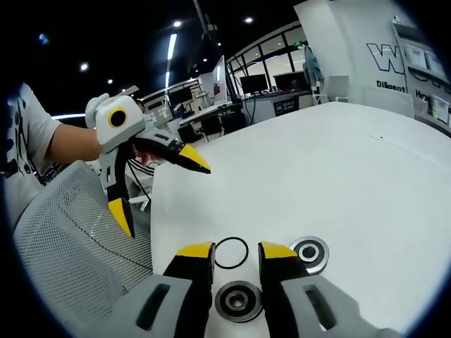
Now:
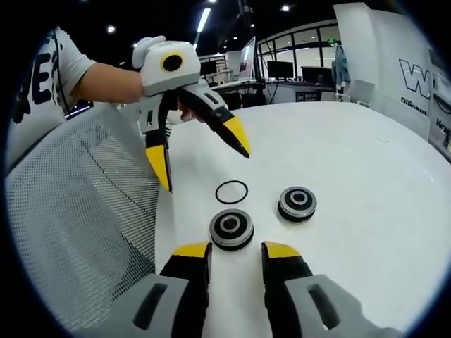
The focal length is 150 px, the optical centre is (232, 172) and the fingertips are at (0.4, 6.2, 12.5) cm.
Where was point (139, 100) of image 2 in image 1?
[100, 158]
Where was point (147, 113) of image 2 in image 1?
[106, 170]
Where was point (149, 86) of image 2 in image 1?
[104, 144]
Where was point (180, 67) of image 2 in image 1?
[125, 120]
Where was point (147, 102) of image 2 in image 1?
[106, 159]
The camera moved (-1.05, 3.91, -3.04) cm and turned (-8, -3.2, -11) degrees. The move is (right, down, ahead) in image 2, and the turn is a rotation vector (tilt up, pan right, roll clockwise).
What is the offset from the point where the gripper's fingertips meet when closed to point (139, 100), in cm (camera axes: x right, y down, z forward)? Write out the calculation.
Match in image 1: (100, 158)
Lens distortion: too large to triangulate
Depth by eye ≈ 15.4 cm
Right of the camera ≈ -12.3 cm
Down from the camera ≈ -9.7 cm
From the fingertips = (right, down, depth) − fingertips = (-12.3, -9.7, 15.4) − (0.4, 6.2, 12.5) = (-12.7, -15.9, 2.9) cm
Would the fingertips close on that exact spot? no
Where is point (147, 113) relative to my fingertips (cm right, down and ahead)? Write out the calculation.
Match in image 1: (106, 170)
Lens distortion: too large to triangulate
Depth by eye ≈ 14.8 cm
Right of the camera ≈ -10.1 cm
Down from the camera ≈ -7.1 cm
From the fingertips = (right, down, depth) − fingertips = (-10.1, -7.1, 14.8) − (0.4, 6.2, 12.5) = (-10.5, -13.3, 2.3) cm
Would the fingertips close on that exact spot? no
